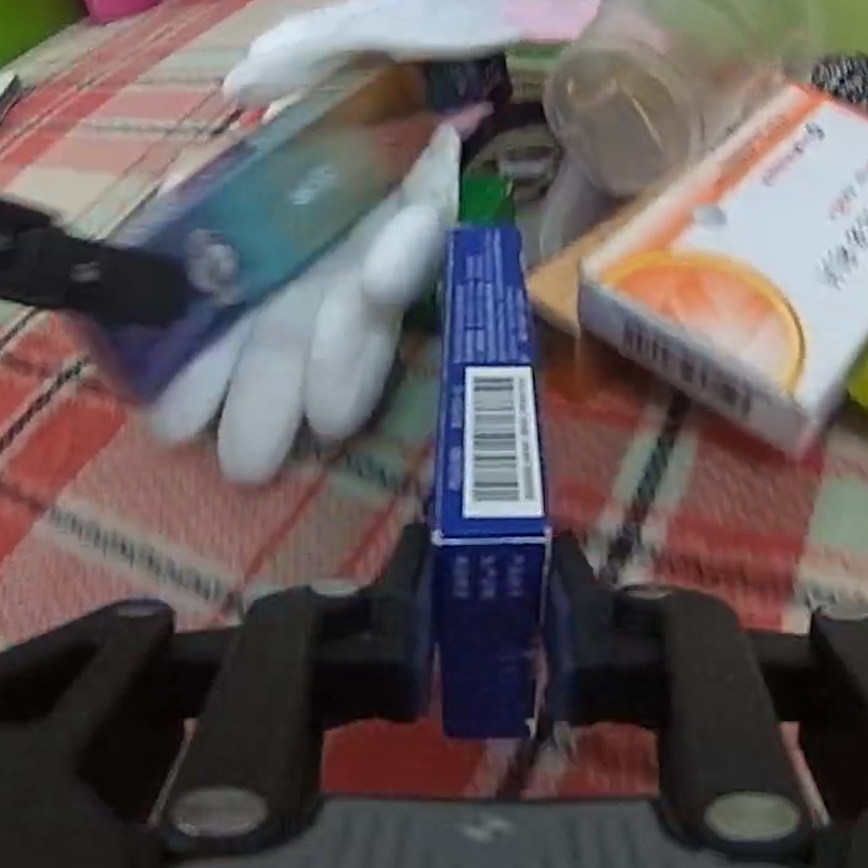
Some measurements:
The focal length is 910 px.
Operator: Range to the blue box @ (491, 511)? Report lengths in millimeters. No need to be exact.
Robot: about 124 millimeters
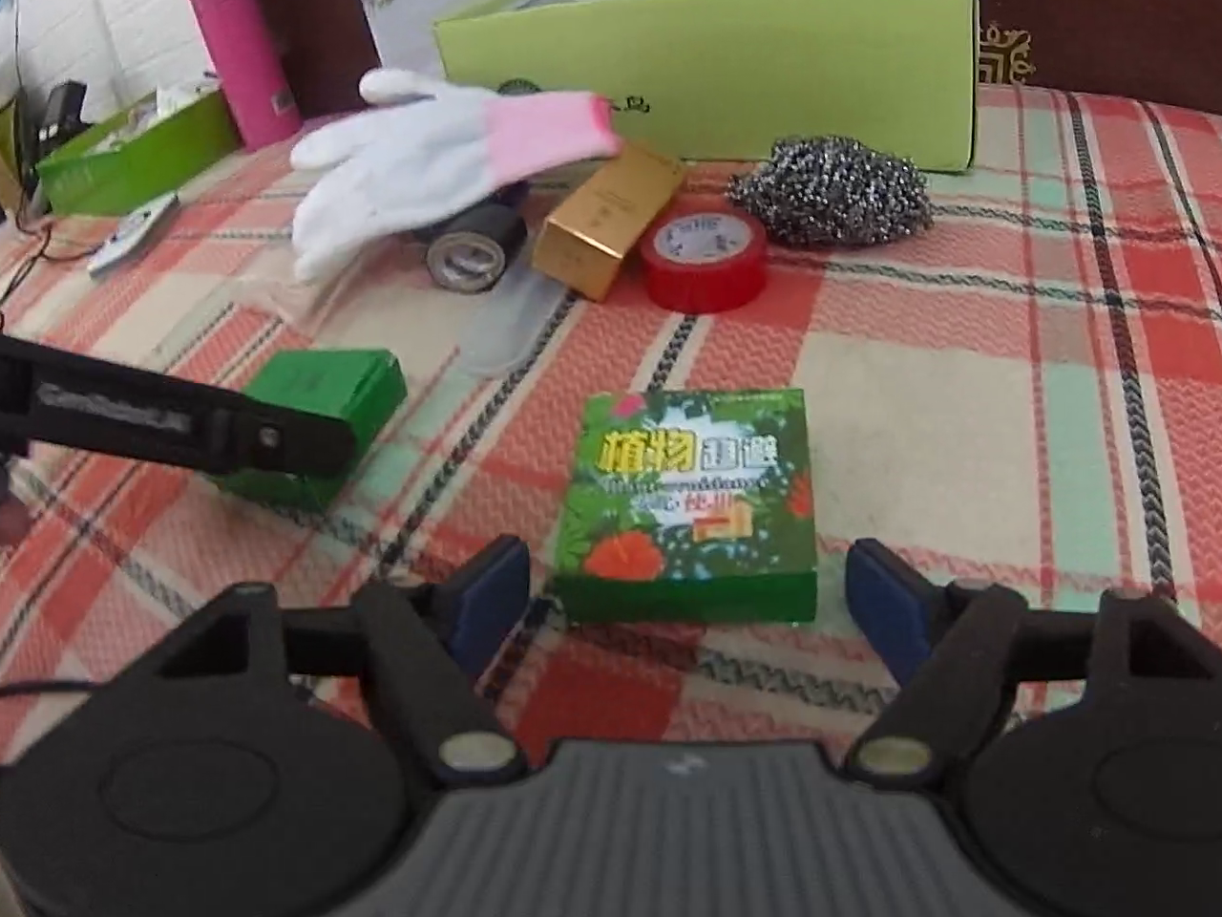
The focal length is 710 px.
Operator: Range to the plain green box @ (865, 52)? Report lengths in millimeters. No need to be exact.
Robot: about 279 millimeters
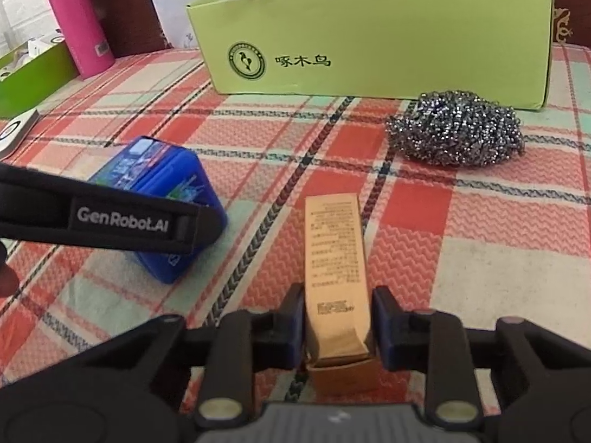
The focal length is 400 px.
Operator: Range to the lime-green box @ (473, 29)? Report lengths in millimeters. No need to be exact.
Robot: about 231 millimeters
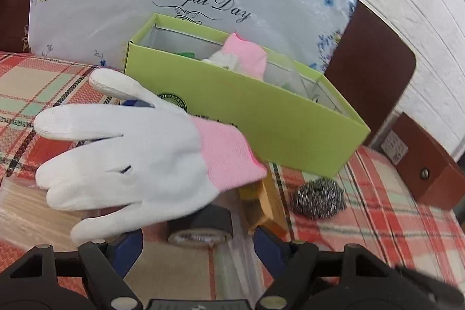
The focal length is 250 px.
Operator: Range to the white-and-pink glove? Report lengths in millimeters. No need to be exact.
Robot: about 158 millimeters
